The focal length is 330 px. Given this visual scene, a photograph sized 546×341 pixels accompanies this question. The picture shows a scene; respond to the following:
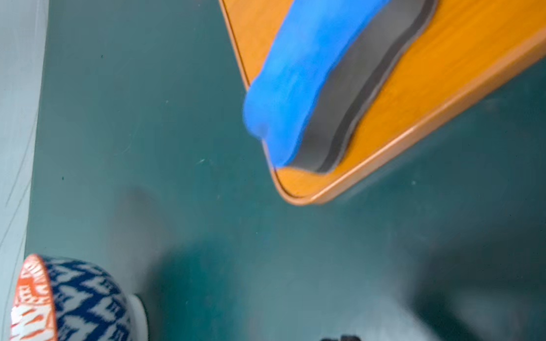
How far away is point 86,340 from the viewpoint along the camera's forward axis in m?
0.19

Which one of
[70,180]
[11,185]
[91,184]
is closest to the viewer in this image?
[91,184]

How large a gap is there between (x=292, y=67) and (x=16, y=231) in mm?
577

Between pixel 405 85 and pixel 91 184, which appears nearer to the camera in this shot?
pixel 405 85

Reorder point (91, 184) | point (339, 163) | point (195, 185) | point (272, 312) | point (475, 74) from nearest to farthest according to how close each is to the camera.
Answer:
point (475, 74) → point (339, 163) → point (272, 312) → point (195, 185) → point (91, 184)

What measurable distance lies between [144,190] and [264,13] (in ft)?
0.51

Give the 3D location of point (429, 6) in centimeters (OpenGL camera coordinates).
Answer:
(4.8, 4.7, -9.7)

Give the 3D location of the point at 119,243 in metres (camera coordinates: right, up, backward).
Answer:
(-0.118, -0.054, -0.285)

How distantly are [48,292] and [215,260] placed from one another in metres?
0.09

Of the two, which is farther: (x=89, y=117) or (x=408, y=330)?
(x=89, y=117)

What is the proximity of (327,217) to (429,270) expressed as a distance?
0.146ft

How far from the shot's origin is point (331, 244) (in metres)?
0.13

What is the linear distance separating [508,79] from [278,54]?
0.07 metres

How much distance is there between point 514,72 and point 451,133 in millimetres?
23

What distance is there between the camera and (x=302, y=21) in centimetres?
10.6

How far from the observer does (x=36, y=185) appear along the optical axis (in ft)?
1.69

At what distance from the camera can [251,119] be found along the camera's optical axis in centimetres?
12.3

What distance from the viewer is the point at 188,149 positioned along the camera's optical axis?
0.22m

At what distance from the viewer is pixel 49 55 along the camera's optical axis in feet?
1.65

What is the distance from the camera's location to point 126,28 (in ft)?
1.01

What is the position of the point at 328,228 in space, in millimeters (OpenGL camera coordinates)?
(23, -22, -132)

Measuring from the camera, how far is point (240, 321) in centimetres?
16.8

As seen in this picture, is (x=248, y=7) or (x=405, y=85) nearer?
(x=405, y=85)
